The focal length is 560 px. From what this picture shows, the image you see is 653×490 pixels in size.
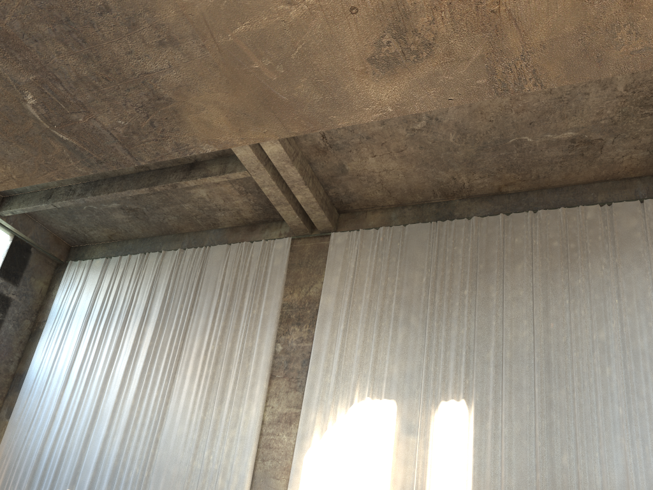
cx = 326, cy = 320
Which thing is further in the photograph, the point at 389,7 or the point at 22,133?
the point at 22,133

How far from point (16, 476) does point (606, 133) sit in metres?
15.5

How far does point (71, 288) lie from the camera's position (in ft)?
54.5

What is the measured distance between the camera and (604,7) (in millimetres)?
2852

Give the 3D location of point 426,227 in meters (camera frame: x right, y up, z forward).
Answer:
(2.28, 2.13, 12.81)

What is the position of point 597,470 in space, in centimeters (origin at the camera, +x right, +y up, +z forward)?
(454, -251, 940)

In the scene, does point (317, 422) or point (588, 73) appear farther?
point (317, 422)

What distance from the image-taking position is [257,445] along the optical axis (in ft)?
39.9

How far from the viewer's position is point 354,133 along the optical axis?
11.6 meters

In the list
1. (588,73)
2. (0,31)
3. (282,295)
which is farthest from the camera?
(282,295)

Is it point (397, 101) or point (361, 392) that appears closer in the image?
point (397, 101)

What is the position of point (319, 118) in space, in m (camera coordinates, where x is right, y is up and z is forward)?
(-0.05, 1.38, 3.81)

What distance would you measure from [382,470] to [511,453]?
7.87 ft

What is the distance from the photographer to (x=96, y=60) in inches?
143

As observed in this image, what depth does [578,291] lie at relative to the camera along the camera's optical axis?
10.8 meters

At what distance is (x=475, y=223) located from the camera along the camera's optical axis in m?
12.3

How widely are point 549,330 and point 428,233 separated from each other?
3527mm

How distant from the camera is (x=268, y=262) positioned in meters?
14.2

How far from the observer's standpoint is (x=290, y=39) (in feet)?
10.7

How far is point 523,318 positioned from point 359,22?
349 inches

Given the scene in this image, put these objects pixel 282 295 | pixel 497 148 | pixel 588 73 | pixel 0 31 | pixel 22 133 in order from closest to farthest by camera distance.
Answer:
pixel 588 73, pixel 0 31, pixel 22 133, pixel 497 148, pixel 282 295

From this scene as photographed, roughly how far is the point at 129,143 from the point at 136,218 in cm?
1213

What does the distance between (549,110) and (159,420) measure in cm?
1056
